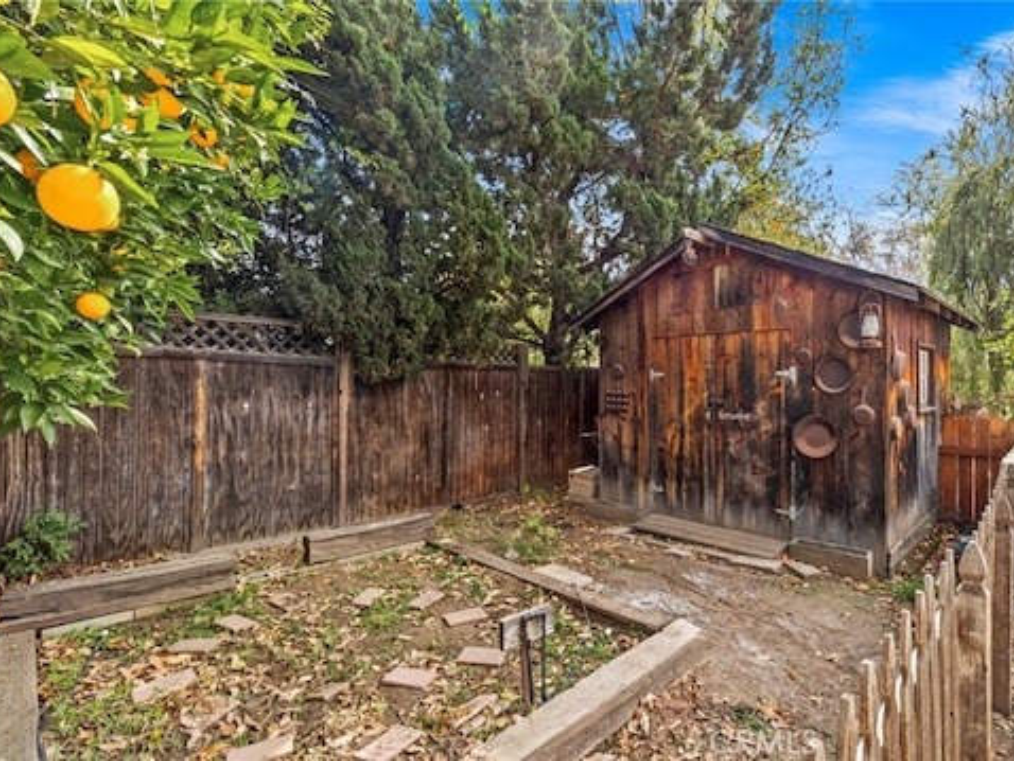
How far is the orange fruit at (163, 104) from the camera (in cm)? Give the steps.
Edges: (148, 93), (179, 118)
Real span ≈ 8.8 cm
Apparent span = √((179 − 148)² + (118 − 93)²) = 40 px
Focal length ≈ 540 px
Distance from the camera = focal length × real span / apparent span = 540 × 8.8 / 40 = 118.8 cm
